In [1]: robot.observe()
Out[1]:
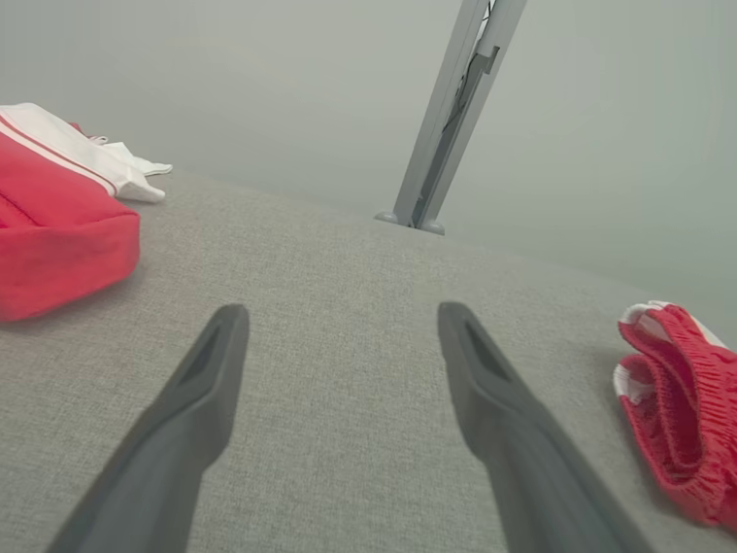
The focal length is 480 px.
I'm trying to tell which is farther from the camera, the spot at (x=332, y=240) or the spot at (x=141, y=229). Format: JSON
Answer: {"result": "spot at (x=332, y=240)"}
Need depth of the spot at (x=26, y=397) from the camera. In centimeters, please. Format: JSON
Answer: {"result_cm": 19.8}
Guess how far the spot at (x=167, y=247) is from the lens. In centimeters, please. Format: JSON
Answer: {"result_cm": 30.5}
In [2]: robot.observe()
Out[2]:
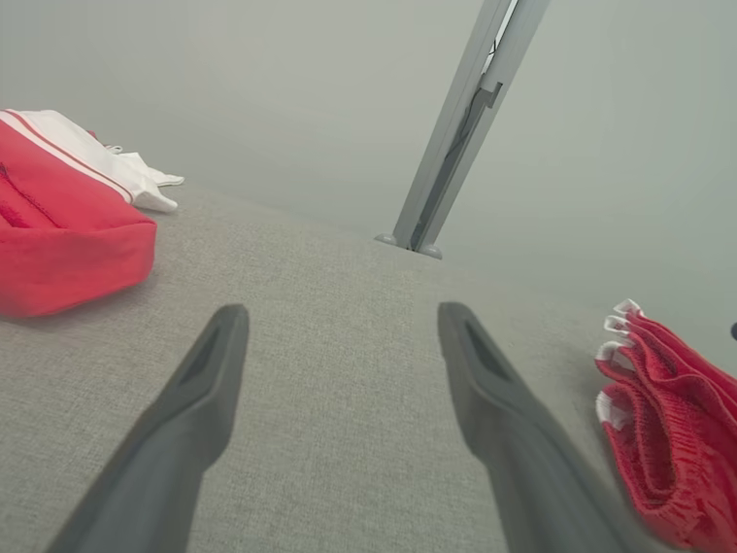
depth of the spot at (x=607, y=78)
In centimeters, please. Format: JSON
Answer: {"result_cm": 61.0}
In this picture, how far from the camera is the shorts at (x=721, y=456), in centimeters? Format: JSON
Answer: {"result_cm": 25.7}
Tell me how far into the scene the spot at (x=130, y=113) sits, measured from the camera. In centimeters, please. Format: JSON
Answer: {"result_cm": 64.4}
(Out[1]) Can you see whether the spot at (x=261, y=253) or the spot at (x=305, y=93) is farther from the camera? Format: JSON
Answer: {"result": "spot at (x=305, y=93)"}
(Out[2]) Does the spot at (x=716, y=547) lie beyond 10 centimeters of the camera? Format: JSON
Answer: {"result": true}
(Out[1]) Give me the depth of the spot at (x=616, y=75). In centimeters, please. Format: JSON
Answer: {"result_cm": 60.5}
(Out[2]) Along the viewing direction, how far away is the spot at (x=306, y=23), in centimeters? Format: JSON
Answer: {"result_cm": 57.7}
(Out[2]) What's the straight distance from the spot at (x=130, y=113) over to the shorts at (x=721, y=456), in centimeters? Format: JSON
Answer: {"result_cm": 72.3}
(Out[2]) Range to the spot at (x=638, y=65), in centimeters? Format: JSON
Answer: {"result_cm": 60.0}
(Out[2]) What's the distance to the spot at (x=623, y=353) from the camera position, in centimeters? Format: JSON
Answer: {"result_cm": 29.9}
